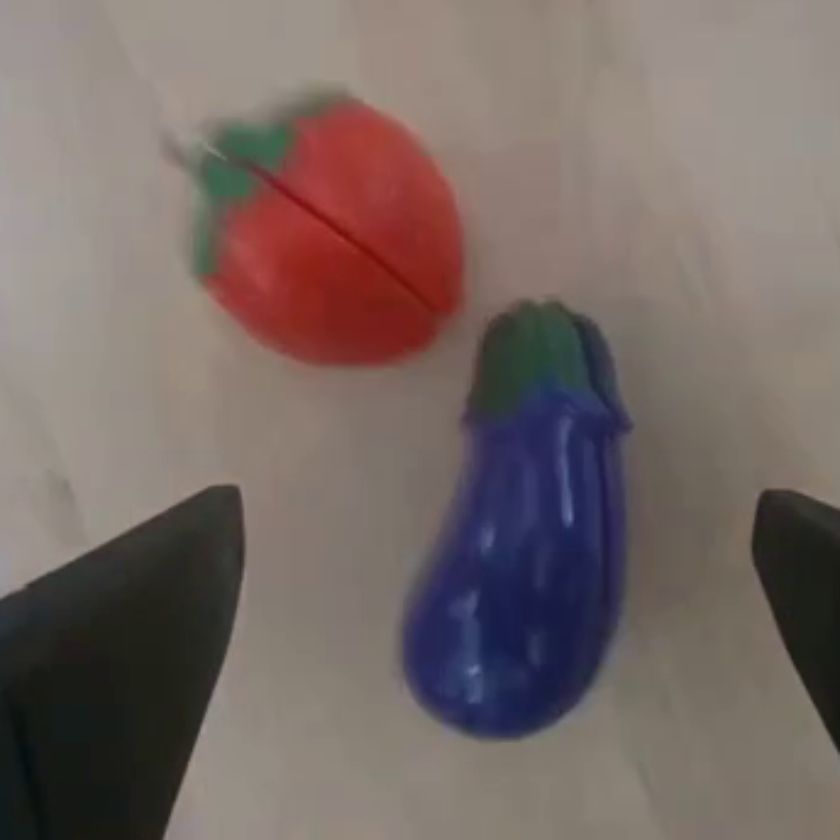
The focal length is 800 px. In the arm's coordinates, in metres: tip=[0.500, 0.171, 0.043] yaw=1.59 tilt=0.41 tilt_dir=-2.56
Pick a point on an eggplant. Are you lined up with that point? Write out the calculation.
Eggplant: at (516, 599)
Going straight down, the gripper lands at: (528, 517)
Error right in the image ≈ -0.001 m
Error up in the image ≈ -0.012 m
Image right, in the arm's axes = (cos(yaw), sin(yaw)) = (cos(1.59), sin(1.59)) = (-0.019, 1.000)
Image up, in the arm's axes = (-sin(yaw), cos(yaw)) = (-1.000, -0.019)
Move = error right · image right + error up · image up = -0.001 · (-0.019, 1.000) + (-0.012) · (-1.000, -0.019) = (0.012, -0.001) m
Target = tip + move = (0.500, 0.171) + (0.012, -0.001) = (0.512, 0.170) m
Length of the move = √(0.012² + (-0.001)²) = 0.012 m
Lined up (within 0.02 m)? 0.012 < 0.02, so yes
